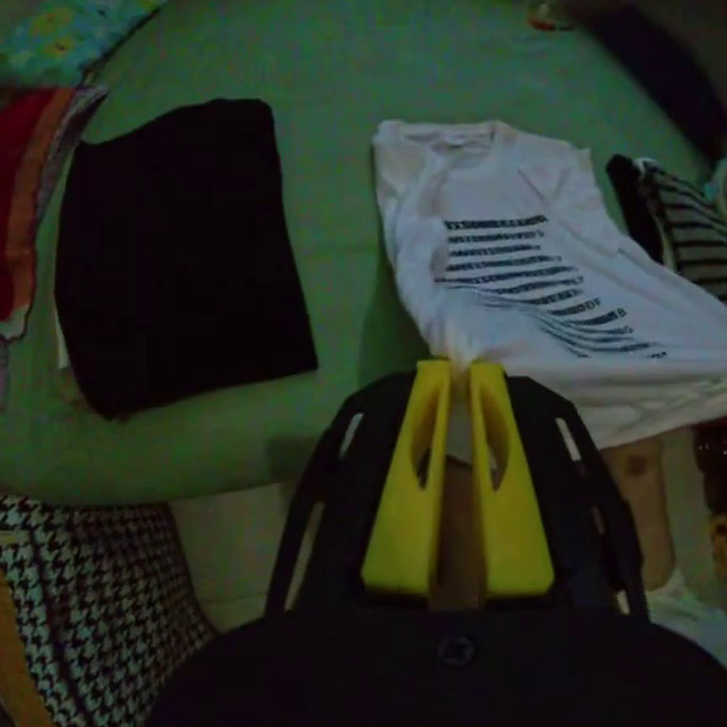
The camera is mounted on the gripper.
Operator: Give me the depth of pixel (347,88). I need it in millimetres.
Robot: 714
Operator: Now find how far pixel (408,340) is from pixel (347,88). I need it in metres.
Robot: 0.645
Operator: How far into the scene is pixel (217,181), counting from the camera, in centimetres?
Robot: 54.5
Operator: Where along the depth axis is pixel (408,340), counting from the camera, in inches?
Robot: 22.8
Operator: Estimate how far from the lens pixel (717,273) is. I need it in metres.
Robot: 0.561
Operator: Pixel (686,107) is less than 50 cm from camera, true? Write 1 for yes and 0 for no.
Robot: 0
